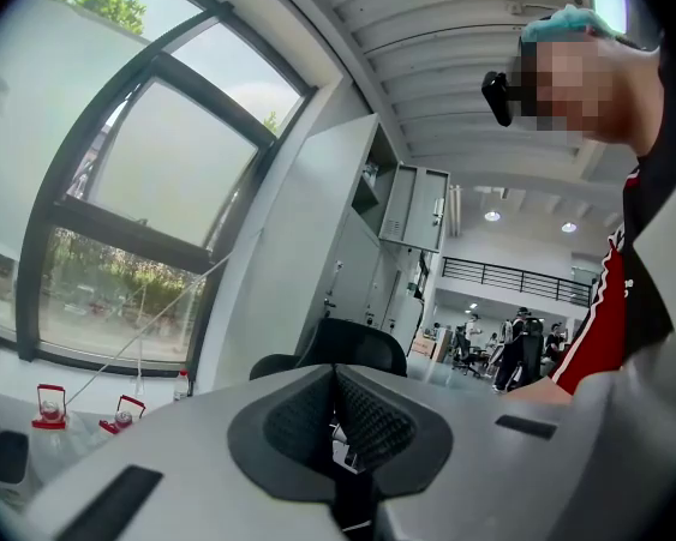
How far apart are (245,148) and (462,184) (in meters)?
2.117

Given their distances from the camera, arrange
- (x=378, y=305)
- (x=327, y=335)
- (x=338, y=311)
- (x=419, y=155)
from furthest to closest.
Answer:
(x=419, y=155), (x=378, y=305), (x=338, y=311), (x=327, y=335)

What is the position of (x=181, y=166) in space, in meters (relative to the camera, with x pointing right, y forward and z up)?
(-0.823, 0.711, 0.564)

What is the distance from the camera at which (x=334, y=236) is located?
519 millimetres

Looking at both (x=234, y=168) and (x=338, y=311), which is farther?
(x=234, y=168)

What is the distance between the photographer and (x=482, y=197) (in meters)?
4.776

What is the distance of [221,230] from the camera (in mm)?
877

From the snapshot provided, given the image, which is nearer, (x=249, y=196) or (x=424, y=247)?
(x=424, y=247)

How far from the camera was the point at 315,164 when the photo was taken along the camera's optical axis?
0.706 m

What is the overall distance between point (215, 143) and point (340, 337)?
47.40 inches

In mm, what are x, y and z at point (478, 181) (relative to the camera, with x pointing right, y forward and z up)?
(1504, 1573, 964)

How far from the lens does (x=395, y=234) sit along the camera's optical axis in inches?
29.68

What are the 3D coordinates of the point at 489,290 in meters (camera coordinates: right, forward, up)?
(4.970, 4.977, -0.635)

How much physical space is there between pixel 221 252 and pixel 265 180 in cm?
48.0

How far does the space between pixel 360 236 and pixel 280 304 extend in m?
0.357

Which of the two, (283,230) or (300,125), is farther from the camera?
(300,125)

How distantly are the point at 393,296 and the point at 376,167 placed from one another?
71.1cm

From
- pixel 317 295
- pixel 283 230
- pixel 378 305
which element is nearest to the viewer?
pixel 317 295

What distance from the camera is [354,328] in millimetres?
516

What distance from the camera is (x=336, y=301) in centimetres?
57.7

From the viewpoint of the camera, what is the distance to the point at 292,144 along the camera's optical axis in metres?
0.928

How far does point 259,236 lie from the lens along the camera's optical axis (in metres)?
0.764

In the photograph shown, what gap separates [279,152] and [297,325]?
105.9 centimetres
